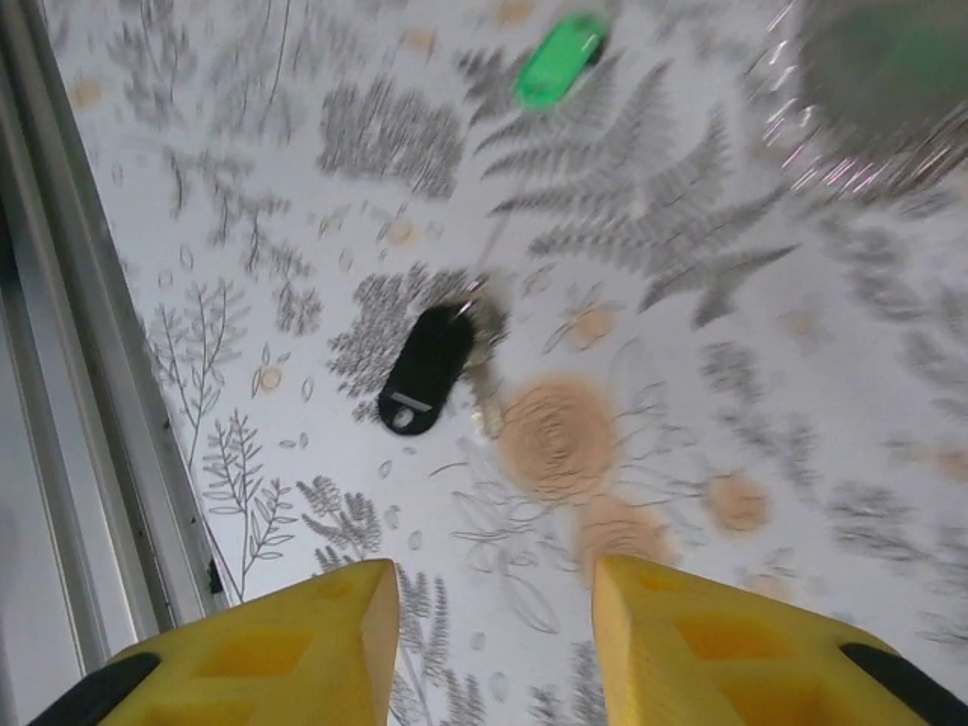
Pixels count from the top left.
- How much must you move, and which ways, to put your fingers on the green key at pixel (558, 61)?
a) 0.029 m left / 0.082 m up / 0.199 m forward b) 0.029 m right / 0.082 m down / 0.199 m forward c) 0.029 m right / 0.082 m up / 0.199 m forward d) 0.029 m left / 0.082 m down / 0.199 m forward
- c) 0.029 m right / 0.082 m up / 0.199 m forward
- In this image, how far are the gripper's fingertips from the black key at pixel (427, 368)?
a) 0.242 m b) 0.520 m c) 0.112 m d) 1.117 m
- c) 0.112 m
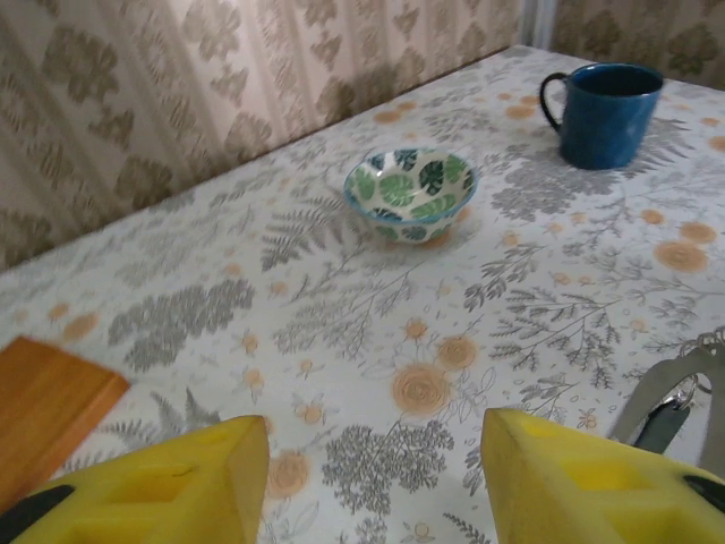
- In this image, how far are the gripper's fingertips from the wooden board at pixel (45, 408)?
a) 0.660 m b) 1.320 m c) 0.165 m d) 0.330 m
- d) 0.330 m
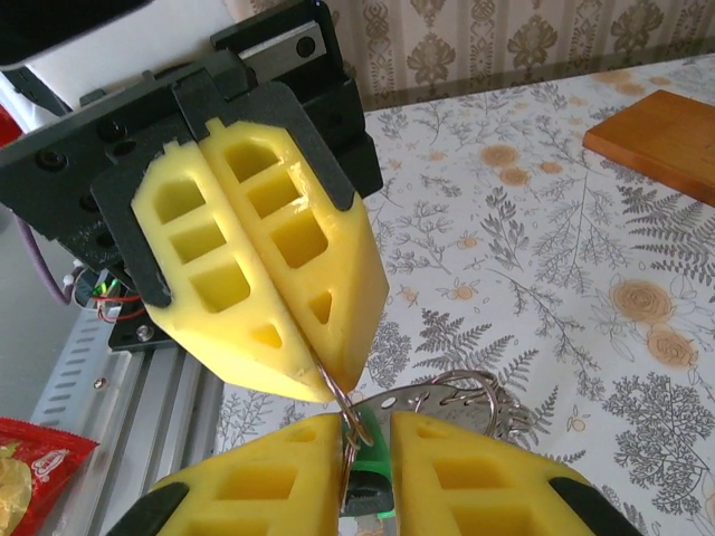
- In this image, how far are the gripper's fingertips from the red packet at pixel (22, 470)?
a) 0.306 m b) 0.145 m
- a) 0.306 m
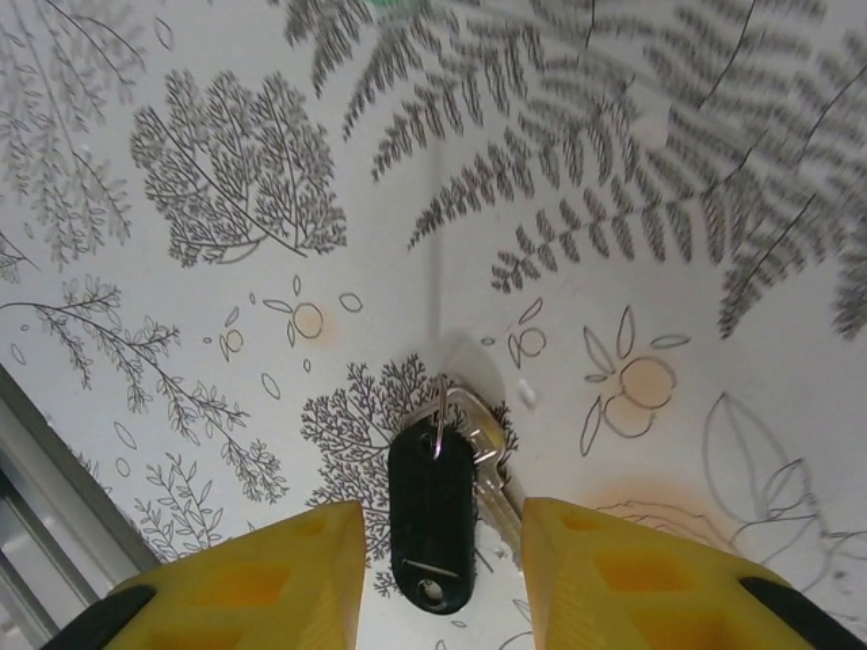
- In this image, how far are the gripper's fingertips from the black key at pixel (431, 504)?
a) 0.114 m b) 0.059 m c) 0.218 m d) 0.031 m
- d) 0.031 m
